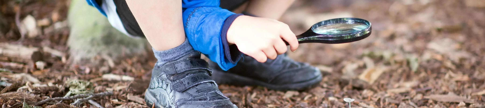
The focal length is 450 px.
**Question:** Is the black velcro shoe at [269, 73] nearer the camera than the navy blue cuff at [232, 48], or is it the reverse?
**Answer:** the navy blue cuff

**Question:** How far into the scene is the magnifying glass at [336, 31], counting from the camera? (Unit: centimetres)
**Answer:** 58.4 cm

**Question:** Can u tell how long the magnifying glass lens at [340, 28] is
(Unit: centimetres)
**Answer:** 7.3 cm

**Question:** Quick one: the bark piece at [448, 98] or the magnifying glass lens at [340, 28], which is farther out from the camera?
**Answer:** the bark piece

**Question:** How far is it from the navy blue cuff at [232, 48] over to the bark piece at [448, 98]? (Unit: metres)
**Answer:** 0.366 m

